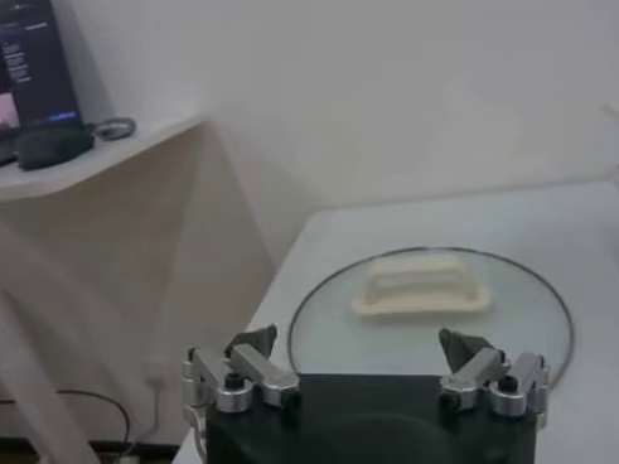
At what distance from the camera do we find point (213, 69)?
71.2 centimetres

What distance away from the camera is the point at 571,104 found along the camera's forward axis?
0.58m

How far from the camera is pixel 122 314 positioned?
1.06 metres

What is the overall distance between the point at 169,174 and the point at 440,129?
20.30 inches

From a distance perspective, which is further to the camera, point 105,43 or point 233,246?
point 233,246

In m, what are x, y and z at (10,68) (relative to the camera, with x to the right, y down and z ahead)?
(-0.526, -0.288, 0.775)

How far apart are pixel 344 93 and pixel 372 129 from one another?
72 millimetres

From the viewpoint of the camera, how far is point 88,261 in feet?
3.28

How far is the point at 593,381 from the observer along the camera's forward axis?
0.32 m

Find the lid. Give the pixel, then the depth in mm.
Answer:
(429, 322), 420 mm

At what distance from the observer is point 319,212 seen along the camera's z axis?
77.6cm

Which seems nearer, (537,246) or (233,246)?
(537,246)

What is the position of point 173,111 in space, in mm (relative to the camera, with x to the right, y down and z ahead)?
(-242, -216, 766)

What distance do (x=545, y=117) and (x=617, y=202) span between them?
16.2 cm

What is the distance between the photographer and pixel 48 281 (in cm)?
107.2

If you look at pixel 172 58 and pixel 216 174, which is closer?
pixel 172 58

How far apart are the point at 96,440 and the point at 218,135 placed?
3.831ft

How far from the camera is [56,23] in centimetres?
73.3
